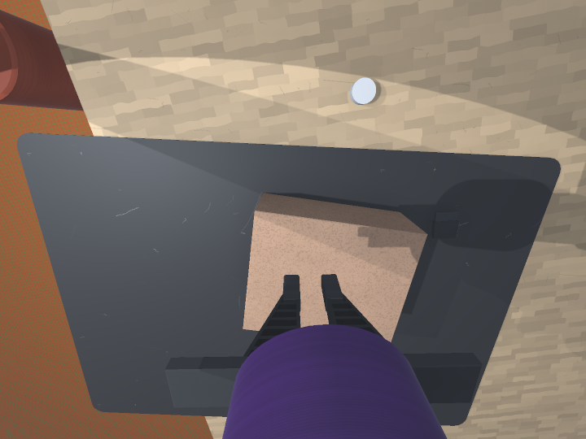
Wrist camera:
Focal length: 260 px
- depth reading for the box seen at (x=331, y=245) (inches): 9.9
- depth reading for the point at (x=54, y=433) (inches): 66.8
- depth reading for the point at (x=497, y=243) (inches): 12.8
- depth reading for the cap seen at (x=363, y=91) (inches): 10.3
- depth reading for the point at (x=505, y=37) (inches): 10.1
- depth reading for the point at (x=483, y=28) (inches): 10.0
